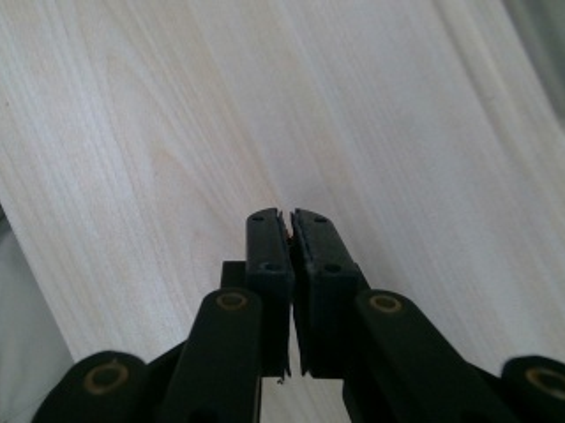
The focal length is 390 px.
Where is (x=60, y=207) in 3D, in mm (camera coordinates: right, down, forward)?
(-92, -2, 151)

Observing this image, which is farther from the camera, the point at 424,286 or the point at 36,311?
the point at 36,311

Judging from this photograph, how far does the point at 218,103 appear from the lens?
15.4 centimetres

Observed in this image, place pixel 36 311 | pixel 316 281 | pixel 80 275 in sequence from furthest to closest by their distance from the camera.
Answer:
pixel 36 311 > pixel 80 275 > pixel 316 281

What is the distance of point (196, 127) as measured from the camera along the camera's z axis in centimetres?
15.4

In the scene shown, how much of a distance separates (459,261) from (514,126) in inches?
2.28

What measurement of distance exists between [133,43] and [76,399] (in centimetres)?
14.4

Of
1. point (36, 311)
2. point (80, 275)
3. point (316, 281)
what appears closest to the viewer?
point (316, 281)

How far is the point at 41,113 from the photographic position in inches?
5.89

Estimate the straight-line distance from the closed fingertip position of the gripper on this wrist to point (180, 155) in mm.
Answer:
64

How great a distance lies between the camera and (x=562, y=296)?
16.1cm

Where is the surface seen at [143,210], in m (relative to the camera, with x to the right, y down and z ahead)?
(-0.057, 0.000, 0.153)

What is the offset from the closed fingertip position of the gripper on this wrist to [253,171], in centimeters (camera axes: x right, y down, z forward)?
(-1.0, -2.3, 4.3)

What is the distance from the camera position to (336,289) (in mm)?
75

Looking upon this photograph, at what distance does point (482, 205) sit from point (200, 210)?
113mm

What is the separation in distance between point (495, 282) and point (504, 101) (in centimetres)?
7.2

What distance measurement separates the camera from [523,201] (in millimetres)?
160

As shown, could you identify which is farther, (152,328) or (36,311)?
(36,311)

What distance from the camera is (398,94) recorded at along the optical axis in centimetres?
15.8

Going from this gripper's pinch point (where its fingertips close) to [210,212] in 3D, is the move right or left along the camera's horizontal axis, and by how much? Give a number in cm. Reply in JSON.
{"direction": "left", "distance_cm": 2.7}

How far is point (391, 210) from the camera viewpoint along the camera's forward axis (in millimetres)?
158

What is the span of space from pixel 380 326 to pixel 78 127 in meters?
0.14

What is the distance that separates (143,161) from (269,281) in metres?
0.10

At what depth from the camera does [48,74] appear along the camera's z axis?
0.491ft

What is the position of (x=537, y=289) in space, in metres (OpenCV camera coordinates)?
(0.100, 0.031, 0.161)

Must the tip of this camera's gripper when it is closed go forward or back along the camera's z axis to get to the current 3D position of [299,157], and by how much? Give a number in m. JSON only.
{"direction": "forward", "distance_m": 0.044}
